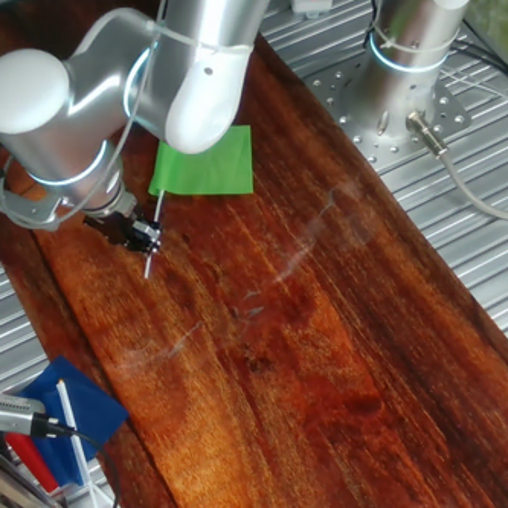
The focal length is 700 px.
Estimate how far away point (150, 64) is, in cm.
69.1
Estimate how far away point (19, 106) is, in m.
0.65
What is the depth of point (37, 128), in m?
0.68
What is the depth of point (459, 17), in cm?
100.1
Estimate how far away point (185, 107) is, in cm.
67.7
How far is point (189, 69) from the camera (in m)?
0.67
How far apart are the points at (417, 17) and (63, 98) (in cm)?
55.2
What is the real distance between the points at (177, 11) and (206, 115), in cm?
10.1
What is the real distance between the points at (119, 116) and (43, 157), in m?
0.09
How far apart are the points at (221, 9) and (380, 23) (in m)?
0.49
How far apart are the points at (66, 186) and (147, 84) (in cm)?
17.2
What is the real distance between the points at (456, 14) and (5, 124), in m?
0.65
